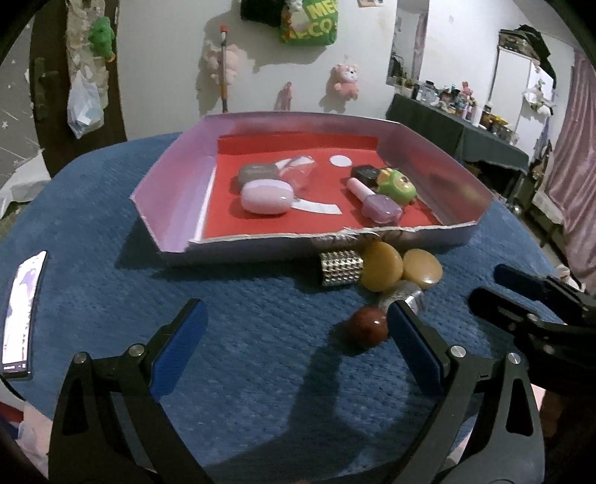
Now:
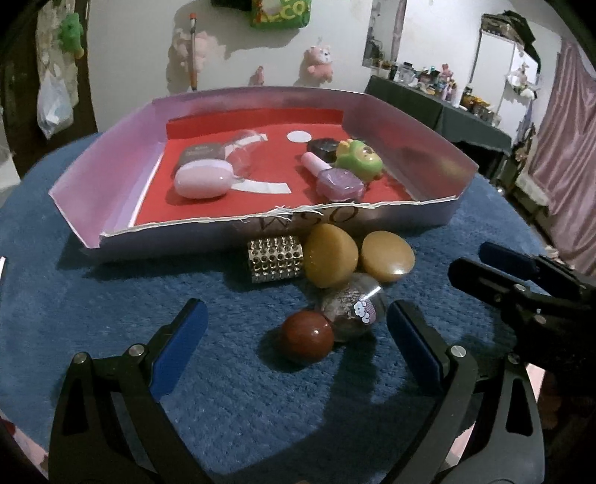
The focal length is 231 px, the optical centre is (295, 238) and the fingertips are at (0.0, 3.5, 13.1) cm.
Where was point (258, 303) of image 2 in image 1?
[324, 303]
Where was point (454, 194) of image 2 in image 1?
[474, 219]
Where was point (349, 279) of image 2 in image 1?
[397, 284]
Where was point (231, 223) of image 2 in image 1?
[311, 239]
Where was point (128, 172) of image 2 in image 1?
[188, 183]
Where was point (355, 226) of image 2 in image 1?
[398, 244]
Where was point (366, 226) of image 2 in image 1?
[406, 245]
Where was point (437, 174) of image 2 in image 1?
[460, 200]
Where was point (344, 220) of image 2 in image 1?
[391, 239]
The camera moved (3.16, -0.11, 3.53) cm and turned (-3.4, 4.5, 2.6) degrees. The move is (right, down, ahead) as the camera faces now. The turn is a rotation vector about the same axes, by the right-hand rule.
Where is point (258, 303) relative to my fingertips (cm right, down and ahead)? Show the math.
In image 1: (324, 303)
Lens distortion: small
With the camera's turn undone = (324, 303) rotated by (3.4, -4.5, -2.6) degrees = (308, 287)
Disparity in x = 308 − 258 = 50 px
Pixels from centre = 308 − 295 = 13 px
Depth = (focal length × move right − pixels from centre × move ahead) ÷ disparity = (231 × 3.16 − 13 × 3.53) ÷ 50 = (729.96 − 45.89) ÷ 50 = 684.07 ÷ 50 = 13.7 cm
Right of the camera ≈ -2.3 cm
Down from the camera ≈ 4.1 cm
From the fingertips = (right, down, depth) − fingertips = (-2.3, 4.1, 13.7) − (0.0, 3.5, 13.1) = (-2.3, 0.6, 0.6) cm
Is that point where the fingertips would close? maybe
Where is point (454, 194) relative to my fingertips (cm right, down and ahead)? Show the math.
In image 1: (474, 219)
Lens distortion: too large to triangulate
Depth ≈ 18.0 cm
Right of the camera ≈ 15.2 cm
Down from the camera ≈ -4.2 cm
From the fingertips = (right, down, depth) − fingertips = (15.2, -4.2, 18.0) − (0.0, 3.5, 13.1) = (15.2, -7.7, 4.9) cm
Is that point where the fingertips would close? no
